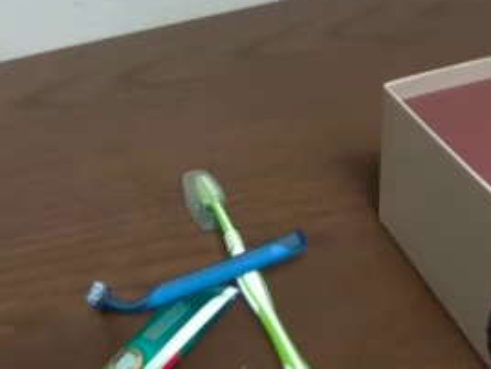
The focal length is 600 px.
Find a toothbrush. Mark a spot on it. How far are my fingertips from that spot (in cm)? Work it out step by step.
Where the fingertips would meet: at (190, 310), depth: about 9.5 cm
Toothbrush: at (220, 272), depth: about 31.2 cm
Forward = object depth - fingertip depth = 31.2 - 9.5 = 21.7 cm
Right of the fingertips: about 1.4 cm
Down from the fingertips: about 5.7 cm
Straight-line distance = sqrt(forward^2 + right^2 + down^2) = sqrt(21.7^2 + 1.4^2 + 5.7^2) = 22.5 cm
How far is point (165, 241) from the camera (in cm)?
36.1
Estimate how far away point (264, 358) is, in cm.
28.2
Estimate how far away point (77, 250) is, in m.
0.363
